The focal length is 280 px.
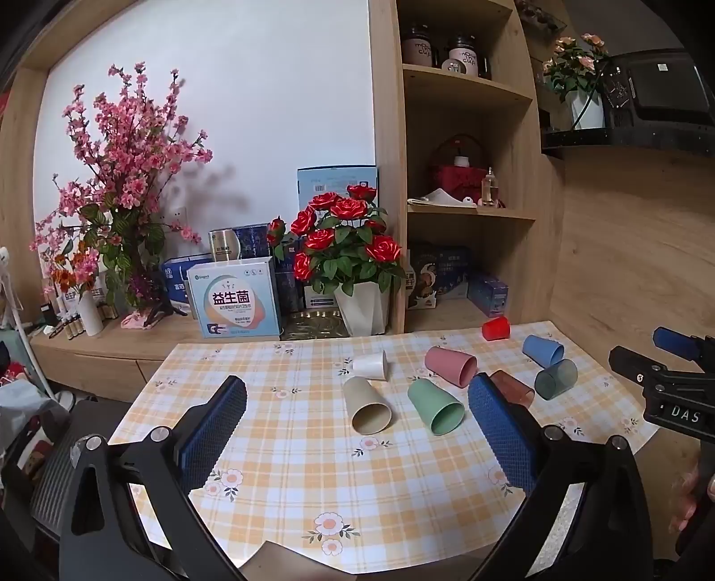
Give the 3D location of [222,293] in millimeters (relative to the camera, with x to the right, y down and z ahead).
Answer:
(-402, -9, 765)

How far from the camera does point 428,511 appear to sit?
0.29m

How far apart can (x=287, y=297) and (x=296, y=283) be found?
60 millimetres

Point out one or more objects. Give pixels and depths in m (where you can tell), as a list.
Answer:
- pink blossom arrangement (121,192)
- red cup (496,329): 0.690 m
- checked tablecloth (291,469): 0.367 m

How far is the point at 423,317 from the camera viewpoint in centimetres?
90.9

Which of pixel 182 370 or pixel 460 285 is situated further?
pixel 460 285

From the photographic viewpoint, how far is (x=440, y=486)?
327mm

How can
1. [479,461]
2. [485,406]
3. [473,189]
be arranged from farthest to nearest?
[473,189] > [479,461] > [485,406]

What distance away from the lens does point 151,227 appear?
2.701 feet

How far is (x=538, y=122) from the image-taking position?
544 millimetres

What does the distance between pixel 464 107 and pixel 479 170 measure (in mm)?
253

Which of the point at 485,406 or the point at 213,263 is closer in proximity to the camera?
the point at 485,406

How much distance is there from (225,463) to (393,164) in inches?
30.03

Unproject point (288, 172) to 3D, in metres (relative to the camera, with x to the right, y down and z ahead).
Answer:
(-0.248, -0.456, 0.919)

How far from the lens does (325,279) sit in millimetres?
685

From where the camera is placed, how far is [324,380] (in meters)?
0.59

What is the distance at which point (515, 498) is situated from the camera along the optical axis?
0.28 m

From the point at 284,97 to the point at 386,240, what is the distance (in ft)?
2.35
